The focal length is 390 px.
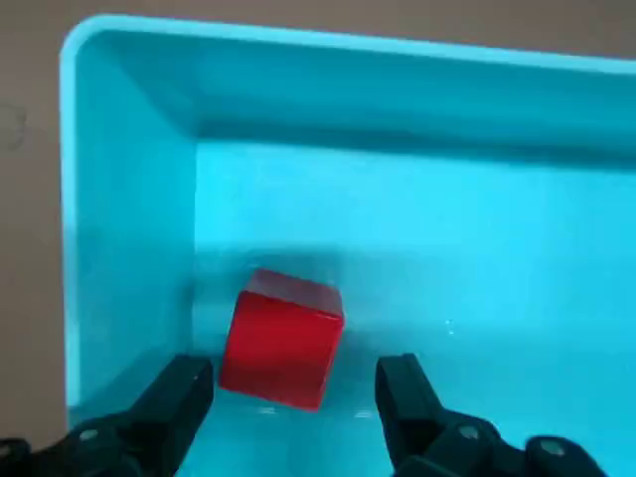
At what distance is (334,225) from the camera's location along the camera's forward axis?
0.710 ft

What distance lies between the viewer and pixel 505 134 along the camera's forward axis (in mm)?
195

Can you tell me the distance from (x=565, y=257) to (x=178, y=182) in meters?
0.22

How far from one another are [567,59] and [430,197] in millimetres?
108

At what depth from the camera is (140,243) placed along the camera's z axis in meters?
0.16

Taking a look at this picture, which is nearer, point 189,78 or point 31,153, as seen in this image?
point 189,78

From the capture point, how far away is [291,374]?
177 mm

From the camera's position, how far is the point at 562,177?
8.56 inches

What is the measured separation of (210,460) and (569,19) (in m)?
0.33

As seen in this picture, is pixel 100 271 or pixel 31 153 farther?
pixel 31 153

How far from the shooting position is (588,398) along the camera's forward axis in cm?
23.5

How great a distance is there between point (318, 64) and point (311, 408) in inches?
5.78

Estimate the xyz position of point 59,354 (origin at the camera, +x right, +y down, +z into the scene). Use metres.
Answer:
(-0.153, 0.065, 0.222)

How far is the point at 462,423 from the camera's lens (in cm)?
9.5

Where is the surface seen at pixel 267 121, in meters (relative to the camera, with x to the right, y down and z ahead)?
(-0.028, -0.064, 0.203)

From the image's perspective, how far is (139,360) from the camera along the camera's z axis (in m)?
0.16

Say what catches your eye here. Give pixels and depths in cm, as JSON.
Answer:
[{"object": "red block", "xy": [282, 338], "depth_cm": 17.4}, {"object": "box", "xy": [128, 199], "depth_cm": 14.5}]

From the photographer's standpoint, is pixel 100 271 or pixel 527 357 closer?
pixel 100 271
